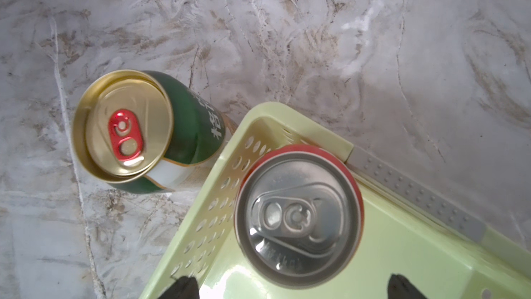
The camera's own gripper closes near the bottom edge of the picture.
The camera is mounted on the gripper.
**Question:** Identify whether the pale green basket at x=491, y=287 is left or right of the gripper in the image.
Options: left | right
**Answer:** right

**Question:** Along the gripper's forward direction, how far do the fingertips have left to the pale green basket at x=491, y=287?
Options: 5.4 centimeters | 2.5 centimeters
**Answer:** 5.4 centimeters

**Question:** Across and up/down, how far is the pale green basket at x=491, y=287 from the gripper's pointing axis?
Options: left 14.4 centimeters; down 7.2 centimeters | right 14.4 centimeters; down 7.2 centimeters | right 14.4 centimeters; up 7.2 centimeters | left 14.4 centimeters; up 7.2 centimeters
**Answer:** right 14.4 centimeters; down 7.2 centimeters

